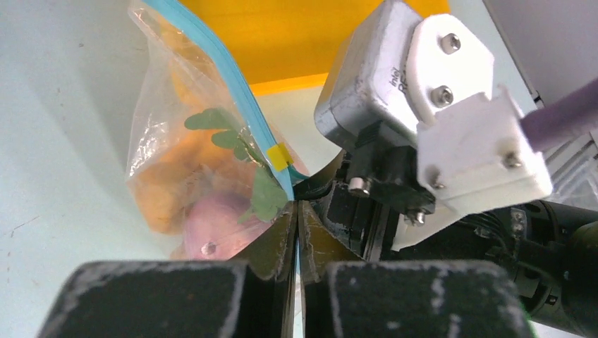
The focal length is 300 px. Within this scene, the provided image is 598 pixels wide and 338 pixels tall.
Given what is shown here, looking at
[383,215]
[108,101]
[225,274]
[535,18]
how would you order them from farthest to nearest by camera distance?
[535,18]
[108,101]
[383,215]
[225,274]

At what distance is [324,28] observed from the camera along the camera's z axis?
0.423 metres

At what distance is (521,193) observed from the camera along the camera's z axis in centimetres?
8.0

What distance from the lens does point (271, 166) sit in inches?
7.03

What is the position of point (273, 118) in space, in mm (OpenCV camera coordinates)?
(-35, -66, 395)

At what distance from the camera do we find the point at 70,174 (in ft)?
1.068

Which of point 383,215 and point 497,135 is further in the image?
point 383,215

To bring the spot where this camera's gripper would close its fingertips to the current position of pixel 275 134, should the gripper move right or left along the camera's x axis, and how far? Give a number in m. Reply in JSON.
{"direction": "left", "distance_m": 0.032}

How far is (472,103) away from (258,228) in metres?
0.171

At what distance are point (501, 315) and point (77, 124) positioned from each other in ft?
1.333

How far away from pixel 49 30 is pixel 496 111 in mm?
435

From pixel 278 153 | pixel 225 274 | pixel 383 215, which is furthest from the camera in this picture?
pixel 278 153

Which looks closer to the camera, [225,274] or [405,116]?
[225,274]

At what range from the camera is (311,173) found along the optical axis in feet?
1.325

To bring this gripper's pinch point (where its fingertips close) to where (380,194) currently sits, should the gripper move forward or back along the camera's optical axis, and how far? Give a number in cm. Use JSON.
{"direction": "back", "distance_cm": 5.1}

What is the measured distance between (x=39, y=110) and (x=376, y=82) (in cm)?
38.5

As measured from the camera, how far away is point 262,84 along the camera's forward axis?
33.0cm

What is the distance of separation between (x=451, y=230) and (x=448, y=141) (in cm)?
7.0

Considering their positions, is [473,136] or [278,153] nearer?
[473,136]

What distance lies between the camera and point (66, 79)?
13.03 inches

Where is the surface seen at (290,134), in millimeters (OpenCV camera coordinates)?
(-14, -46, 401)

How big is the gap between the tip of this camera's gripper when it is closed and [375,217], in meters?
0.041

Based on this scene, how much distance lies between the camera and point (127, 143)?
1.127ft

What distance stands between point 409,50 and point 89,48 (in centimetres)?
38.3

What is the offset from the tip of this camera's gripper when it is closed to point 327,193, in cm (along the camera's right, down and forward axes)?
(1.5, -0.6, 1.0)

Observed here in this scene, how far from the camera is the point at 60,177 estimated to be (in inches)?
12.69

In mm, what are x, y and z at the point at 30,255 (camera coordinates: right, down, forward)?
(-279, 89, 310)
